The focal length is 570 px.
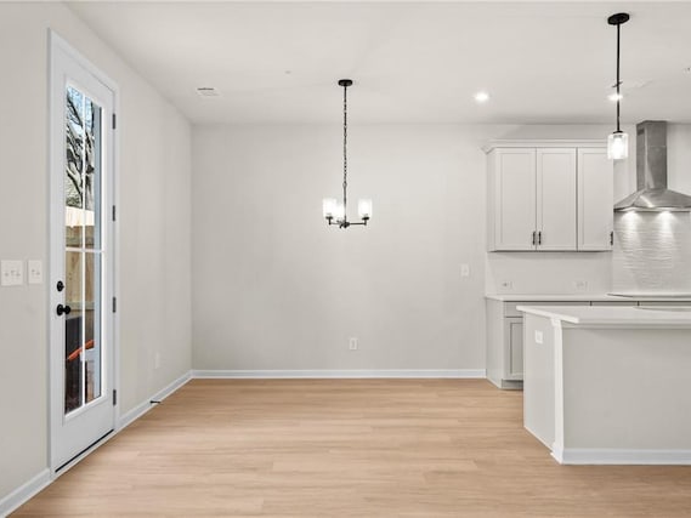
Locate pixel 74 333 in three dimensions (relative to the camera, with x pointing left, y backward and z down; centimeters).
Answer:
(160, -333, 44)

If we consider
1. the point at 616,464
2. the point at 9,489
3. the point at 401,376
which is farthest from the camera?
the point at 401,376

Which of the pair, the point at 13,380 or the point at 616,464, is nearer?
the point at 13,380

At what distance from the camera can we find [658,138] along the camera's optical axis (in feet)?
19.3

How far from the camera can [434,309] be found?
599cm

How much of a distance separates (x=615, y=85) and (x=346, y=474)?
3.76 metres

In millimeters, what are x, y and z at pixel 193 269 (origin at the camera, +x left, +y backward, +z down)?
(1611, -5992, 115)

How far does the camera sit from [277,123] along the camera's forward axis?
234 inches

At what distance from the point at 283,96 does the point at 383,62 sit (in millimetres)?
1151

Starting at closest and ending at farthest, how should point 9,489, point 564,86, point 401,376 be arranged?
point 9,489, point 564,86, point 401,376

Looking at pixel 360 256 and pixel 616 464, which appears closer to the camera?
pixel 616 464

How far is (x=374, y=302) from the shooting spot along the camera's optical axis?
599cm

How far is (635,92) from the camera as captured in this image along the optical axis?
4906 mm

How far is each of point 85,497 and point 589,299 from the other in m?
4.54

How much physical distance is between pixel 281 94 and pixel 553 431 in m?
3.42

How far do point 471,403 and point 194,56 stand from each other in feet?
11.6

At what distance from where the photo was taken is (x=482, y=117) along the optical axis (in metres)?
5.71

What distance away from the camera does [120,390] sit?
13.2 ft

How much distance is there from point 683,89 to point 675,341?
2.60 meters

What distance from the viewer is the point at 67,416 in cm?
320

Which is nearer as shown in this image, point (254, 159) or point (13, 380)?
point (13, 380)

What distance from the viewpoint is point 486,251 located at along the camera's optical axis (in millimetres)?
5992

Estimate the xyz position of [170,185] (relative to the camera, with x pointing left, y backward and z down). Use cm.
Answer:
(163, -526, -69)
